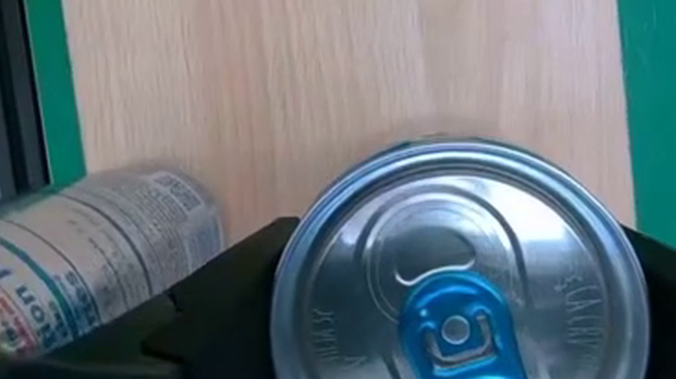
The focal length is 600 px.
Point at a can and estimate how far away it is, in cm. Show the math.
Pixel: (463, 308)
Edges: (273, 304), (645, 304)
Span in pixels = 645 - 273 = 372 px
Actual span: about 5.1 cm
Depth = focal length * actual span / span in pixels = 600 * 5.1 / 372 = 8.2 cm
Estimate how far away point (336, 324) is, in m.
0.08
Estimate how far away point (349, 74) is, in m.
0.21
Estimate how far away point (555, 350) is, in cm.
8.3
